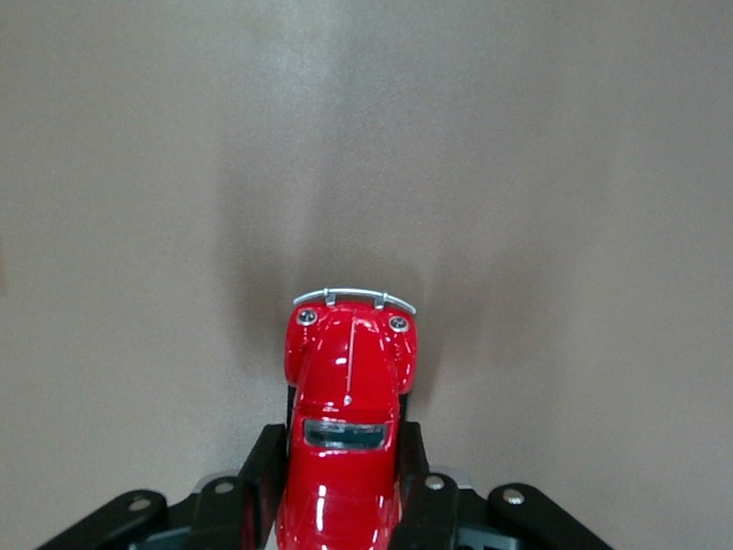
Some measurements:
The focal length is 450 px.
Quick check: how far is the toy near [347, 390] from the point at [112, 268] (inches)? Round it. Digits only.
4
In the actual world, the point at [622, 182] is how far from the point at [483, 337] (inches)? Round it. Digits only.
3
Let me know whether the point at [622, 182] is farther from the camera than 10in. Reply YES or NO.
NO
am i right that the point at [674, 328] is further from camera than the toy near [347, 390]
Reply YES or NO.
YES
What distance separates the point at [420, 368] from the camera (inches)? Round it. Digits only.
7
